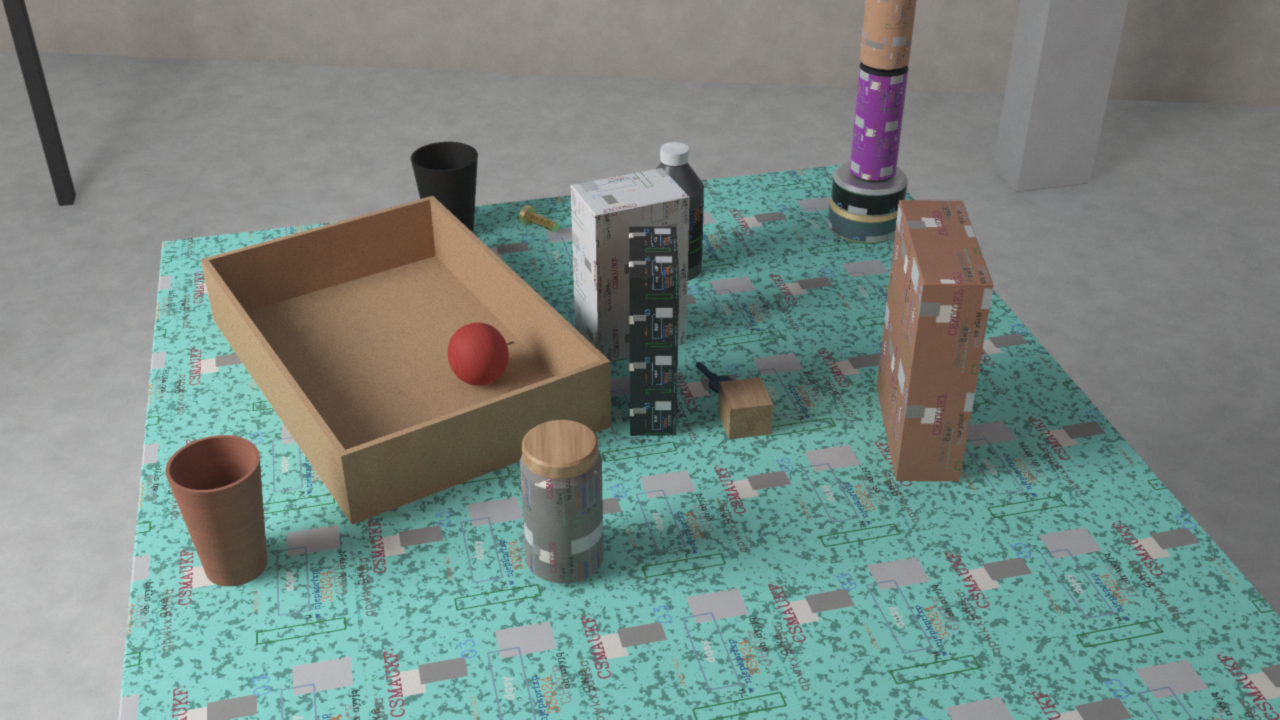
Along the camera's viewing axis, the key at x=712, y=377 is 133 centimetres out.
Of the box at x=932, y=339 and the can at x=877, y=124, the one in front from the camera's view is the box.
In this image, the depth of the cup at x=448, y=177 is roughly 150 centimetres.
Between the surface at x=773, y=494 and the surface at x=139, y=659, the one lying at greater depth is the surface at x=773, y=494.
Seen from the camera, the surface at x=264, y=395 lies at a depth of 131 centimetres.
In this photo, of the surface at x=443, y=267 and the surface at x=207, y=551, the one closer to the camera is the surface at x=207, y=551.
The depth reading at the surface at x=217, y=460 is 109 centimetres.
